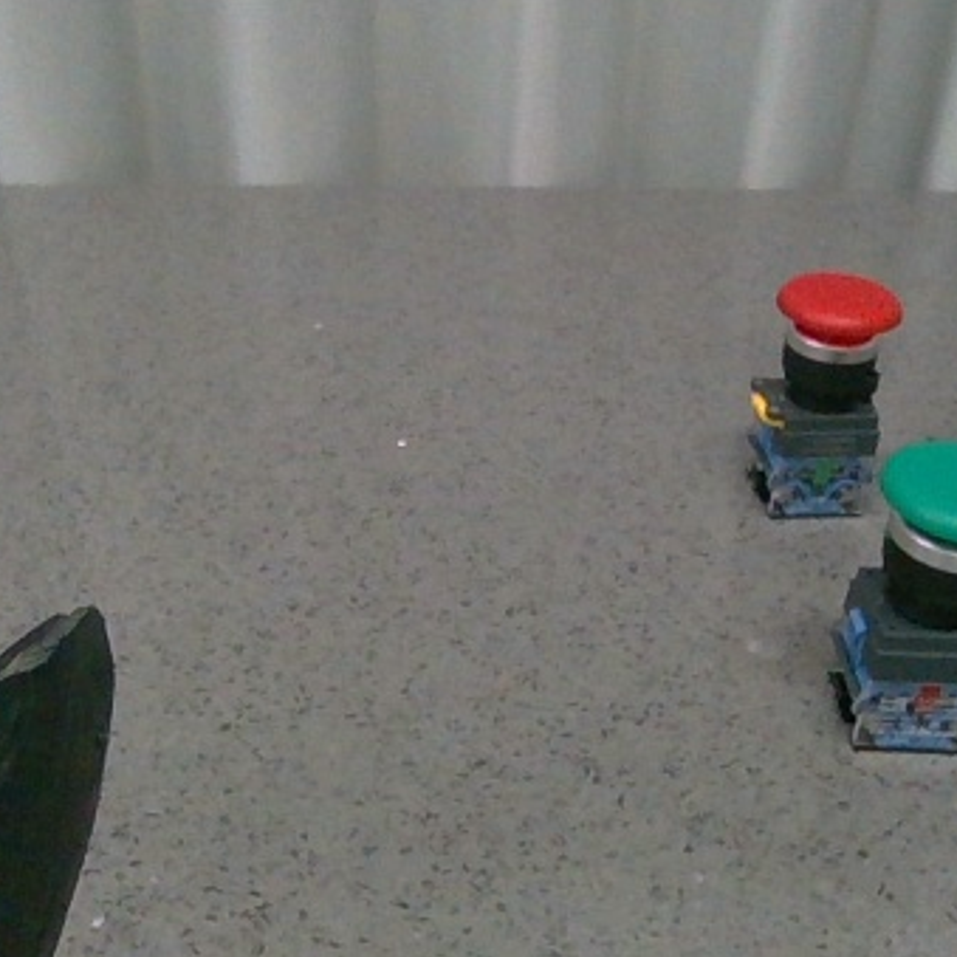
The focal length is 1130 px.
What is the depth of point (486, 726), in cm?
29.4
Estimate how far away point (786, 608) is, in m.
0.337
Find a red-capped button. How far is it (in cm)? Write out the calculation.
Position in the image: (834, 309)
Edge pixels: (780, 309), (901, 309)
Apparent size = 901 - 780 = 121 px
Actual size ~ 3.7 cm
Distance = focal length * actual size / apparent size = 1130 * 3.7 / 121 = 34.6 cm
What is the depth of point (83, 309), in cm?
51.1
